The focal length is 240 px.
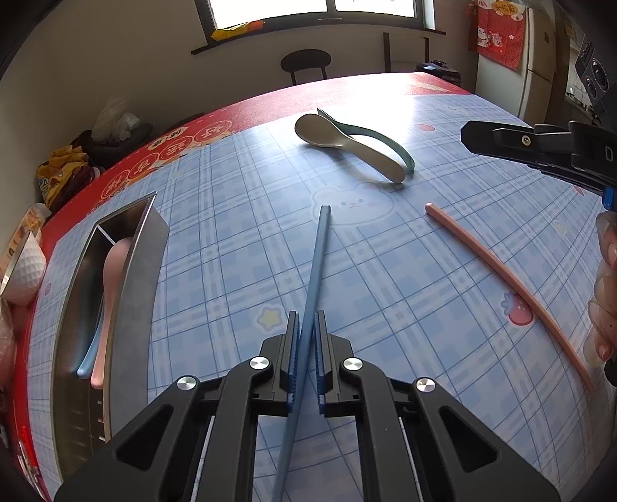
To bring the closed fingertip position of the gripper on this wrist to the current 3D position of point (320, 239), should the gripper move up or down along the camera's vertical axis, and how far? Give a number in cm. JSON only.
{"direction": "up", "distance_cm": 4.7}

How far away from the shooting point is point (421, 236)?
15.5cm

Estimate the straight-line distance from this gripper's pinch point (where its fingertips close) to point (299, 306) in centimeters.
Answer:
1.1

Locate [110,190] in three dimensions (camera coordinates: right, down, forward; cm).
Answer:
(-36.4, -12.4, 31.7)

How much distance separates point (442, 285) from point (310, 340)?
0.09 m

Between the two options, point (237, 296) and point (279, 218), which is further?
point (279, 218)

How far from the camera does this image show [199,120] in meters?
0.41

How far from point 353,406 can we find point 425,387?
25 mm

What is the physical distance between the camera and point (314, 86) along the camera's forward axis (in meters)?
0.42

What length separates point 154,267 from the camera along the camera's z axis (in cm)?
16.5

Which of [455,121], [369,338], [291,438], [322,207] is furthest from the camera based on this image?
[455,121]

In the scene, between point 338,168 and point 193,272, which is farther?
point 338,168

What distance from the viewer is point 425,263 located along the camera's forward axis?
142 millimetres

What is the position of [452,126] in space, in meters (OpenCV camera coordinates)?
(0.207, -0.184, 0.252)

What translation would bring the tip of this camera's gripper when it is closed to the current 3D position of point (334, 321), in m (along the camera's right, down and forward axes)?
(0.016, 0.002, 0.000)

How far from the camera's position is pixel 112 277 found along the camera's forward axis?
153 mm

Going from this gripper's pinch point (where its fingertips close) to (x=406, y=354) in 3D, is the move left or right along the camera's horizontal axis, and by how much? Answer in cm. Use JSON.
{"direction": "right", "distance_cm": 5.4}

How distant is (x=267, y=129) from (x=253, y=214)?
0.589 ft

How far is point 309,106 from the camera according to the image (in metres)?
0.34

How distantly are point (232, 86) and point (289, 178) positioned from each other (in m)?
1.08

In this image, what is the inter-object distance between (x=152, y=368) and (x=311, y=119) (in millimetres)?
286

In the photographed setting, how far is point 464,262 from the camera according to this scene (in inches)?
5.39

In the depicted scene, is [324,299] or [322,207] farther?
[322,207]

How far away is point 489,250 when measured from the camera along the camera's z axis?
13.8 centimetres

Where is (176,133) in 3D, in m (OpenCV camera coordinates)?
(-0.274, -0.259, 0.396)

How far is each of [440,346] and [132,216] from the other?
26.7 cm

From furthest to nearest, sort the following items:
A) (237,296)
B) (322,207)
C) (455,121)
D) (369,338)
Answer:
1. (455,121)
2. (322,207)
3. (237,296)
4. (369,338)
